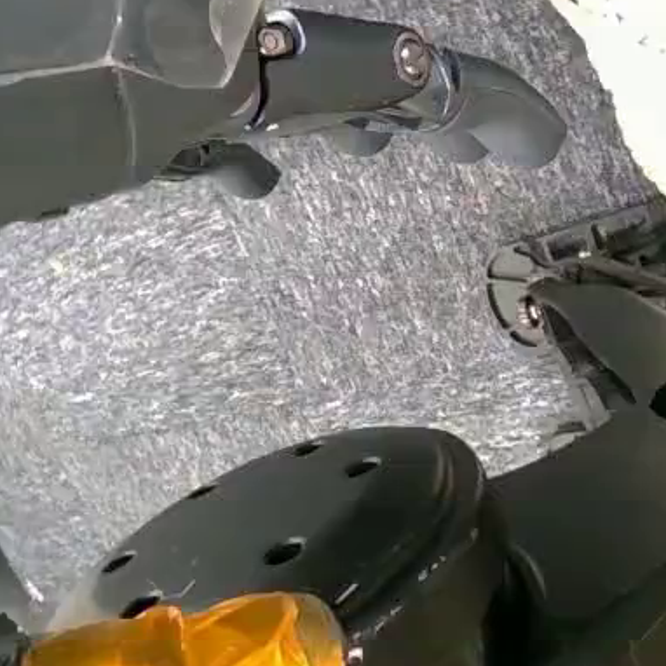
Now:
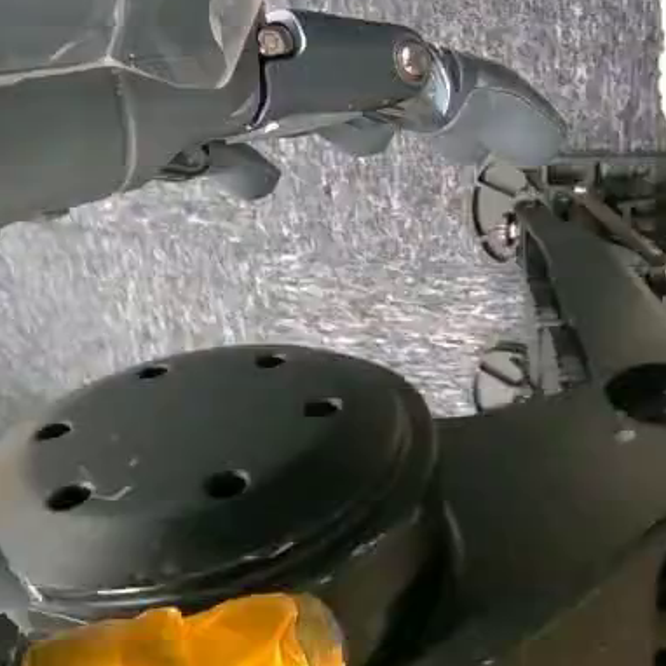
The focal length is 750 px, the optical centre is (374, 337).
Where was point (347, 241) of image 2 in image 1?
[384, 372]
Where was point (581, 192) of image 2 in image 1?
[586, 256]
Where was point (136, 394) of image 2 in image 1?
[192, 511]
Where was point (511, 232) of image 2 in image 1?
[533, 314]
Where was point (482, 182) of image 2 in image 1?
[492, 277]
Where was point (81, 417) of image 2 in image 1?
[142, 544]
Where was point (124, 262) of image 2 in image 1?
[183, 455]
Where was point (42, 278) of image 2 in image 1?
[111, 492]
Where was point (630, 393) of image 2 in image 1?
out of view
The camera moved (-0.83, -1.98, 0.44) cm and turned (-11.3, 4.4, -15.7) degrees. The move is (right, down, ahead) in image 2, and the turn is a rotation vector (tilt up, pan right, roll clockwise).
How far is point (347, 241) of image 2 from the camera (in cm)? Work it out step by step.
Match in image 1: (384, 372)
Lens distortion: small
With the camera's turn undone = (384, 372) rotated by (11.3, -4.4, 15.7) degrees = (337, 218)
Disparity in y = 218 - 241 = -23 px
Pixels from centre = 218 - 337 = -119 px
Depth = (focal length × move down - pixels from centre × move ahead) / disparity = (750 × (-1.98) - (-119) × 0.44) / (-23) = (-1485 - (-52.36)) / (-23) = -1432.64 / (-23) = 62.3 cm
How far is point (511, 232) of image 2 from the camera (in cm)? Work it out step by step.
Match in image 1: (533, 314)
Lens distortion: small
With the camera's turn undone = (533, 314) rotated by (11.3, -4.4, 15.7) degrees = (497, 203)
Disparity in y = 203 - 232 = -29 px
Pixels from centre = 203 - 337 = -134 px
Depth = (focal length × move down - pixels from centre × move ahead) / disparity = (750 × (-1.98) - (-134) × 0.44) / (-29) = (-1485 - (-58.96)) / (-29) = -1426.04 / (-29) = 49.2 cm
